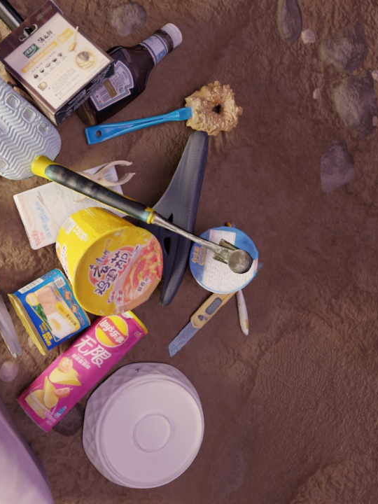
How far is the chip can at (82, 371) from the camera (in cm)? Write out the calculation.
Opposite edges: (133, 313), (29, 417)
Actual span across the view ~ 21.9 cm
Span in the image = sqrt((133 - 29)**2 + (417 - 313)**2) = 147 px
Focal length ~ 640 px
Distance = focal length * actual span / span in the image = 640 * 21.9 / 147 = 95.3 cm
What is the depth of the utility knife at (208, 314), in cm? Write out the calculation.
Opposite edges: (167, 346), (248, 322)
Actual span across the view ~ 13.6 cm
Span in the image = sqrt((248 - 167)**2 + (346 - 322)**2) = 84 px
Distance = focal length * actual span / span in the image = 640 * 13.6 / 84 = 103.6 cm
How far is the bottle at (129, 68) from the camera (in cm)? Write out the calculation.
Opposite edges: (169, 23), (88, 125)
Actual span across the view ~ 19.3 cm
Span in the image = sqrt((169 - 88)**2 + (125 - 23)**2) = 130 px
Distance = focal length * actual span / span in the image = 640 * 19.3 / 130 = 95.0 cm
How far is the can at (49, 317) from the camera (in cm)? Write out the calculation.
Opposite edges: (30, 282), (65, 341)
Actual span across the view ~ 10.0 cm
Span in the image = sqrt((65 - 30)**2 + (341 - 282)**2) = 69 px
Distance = focal length * actual span / span in the image = 640 * 10.0 / 69 = 92.8 cm
